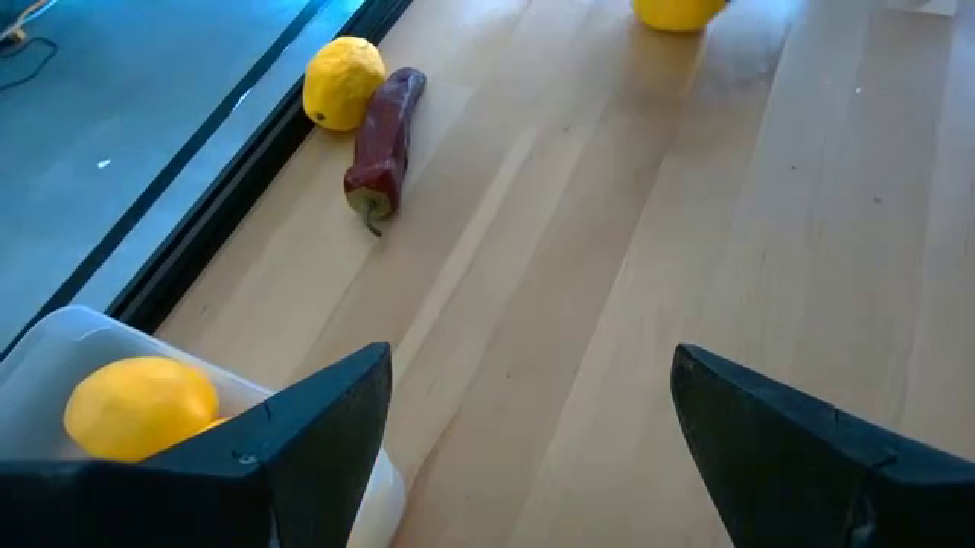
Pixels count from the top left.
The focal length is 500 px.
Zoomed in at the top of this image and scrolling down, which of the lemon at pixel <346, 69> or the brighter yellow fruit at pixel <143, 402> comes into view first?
the lemon
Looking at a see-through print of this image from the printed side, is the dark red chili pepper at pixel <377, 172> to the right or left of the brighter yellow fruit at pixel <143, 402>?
right
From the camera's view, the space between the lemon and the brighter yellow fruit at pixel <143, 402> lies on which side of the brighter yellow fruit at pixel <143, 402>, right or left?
right
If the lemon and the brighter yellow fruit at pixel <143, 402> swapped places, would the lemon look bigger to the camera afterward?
yes
